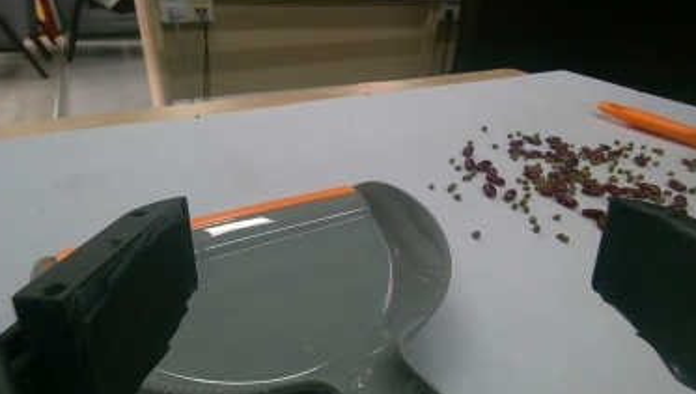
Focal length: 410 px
Depth to pixel <564, 47>, please. (Unit: feet)
3.7 feet
Tell me the distance from the viewpoint to pixel <146, 34>. (Unit: feet)
4.5 feet
Where along the depth axis is pixel <84, 36>, counting from the camera, in feet?
9.5 feet
From where the camera sits, does pixel <258, 155> lie nearer than pixel <467, 56>?
yes
Which is nearer in depth, pixel <30, 6> or pixel <101, 178>?
pixel <101, 178>
What's the as-the-crow-flies distance from pixel <258, 155> to pixel <101, 178>, in feet?
0.4 feet
